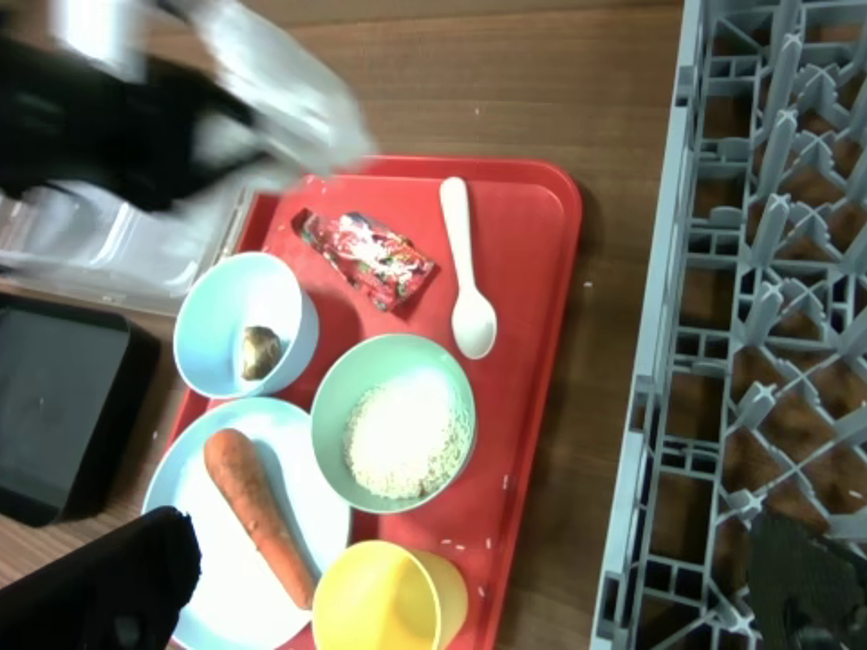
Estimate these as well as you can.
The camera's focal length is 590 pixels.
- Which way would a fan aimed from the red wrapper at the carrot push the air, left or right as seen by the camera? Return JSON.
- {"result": "left"}
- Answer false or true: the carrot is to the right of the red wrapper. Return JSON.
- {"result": "false"}
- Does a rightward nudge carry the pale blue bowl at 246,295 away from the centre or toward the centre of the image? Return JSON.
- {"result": "toward the centre"}
